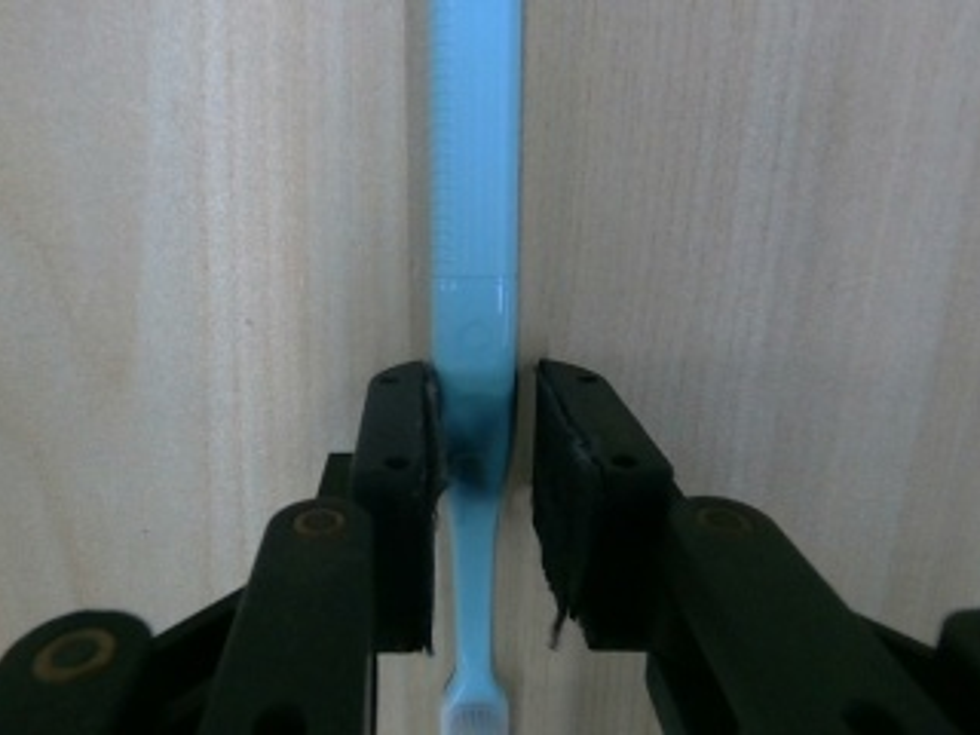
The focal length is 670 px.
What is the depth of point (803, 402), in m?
0.111
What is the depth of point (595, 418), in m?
0.078
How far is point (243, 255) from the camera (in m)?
0.102
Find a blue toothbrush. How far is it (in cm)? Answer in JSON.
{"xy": [467, 359], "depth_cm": 9.0}
